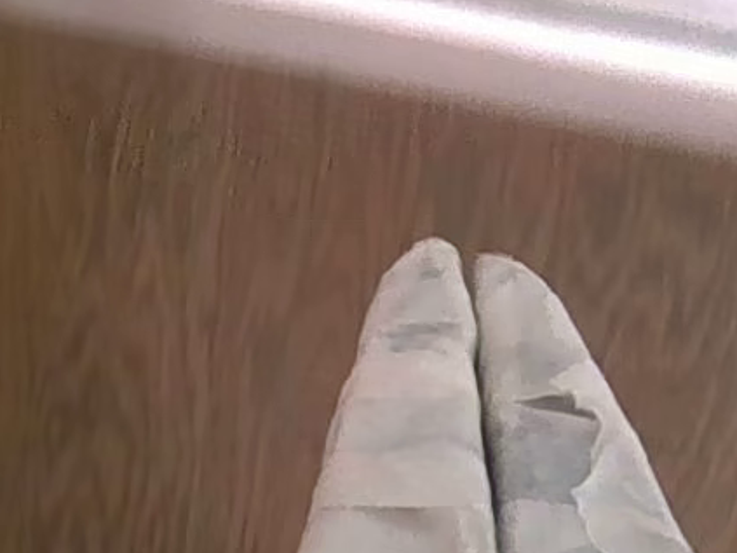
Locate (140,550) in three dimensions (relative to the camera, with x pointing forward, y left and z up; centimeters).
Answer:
(59.9, 12.3, -14.9)

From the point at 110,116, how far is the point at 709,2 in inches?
12.55

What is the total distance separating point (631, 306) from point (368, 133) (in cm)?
17.4

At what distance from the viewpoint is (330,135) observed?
2.051 feet

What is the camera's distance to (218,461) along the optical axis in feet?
1.99

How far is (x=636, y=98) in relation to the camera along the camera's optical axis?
594mm

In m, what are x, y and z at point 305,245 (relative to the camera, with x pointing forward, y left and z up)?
(0.619, 0.034, 0.016)

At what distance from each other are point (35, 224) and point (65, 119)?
60 mm

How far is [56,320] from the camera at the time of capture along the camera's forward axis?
0.61 m

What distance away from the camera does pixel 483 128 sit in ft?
2.06

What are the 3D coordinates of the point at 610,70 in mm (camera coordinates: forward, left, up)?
(570, -122, 102)

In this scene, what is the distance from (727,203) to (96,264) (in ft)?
1.15

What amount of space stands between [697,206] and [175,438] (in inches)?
12.46

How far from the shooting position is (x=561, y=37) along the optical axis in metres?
0.56

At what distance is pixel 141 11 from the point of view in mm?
601

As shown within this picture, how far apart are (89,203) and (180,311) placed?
0.08 m

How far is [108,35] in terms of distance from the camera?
0.62 meters

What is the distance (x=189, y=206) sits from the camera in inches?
24.35
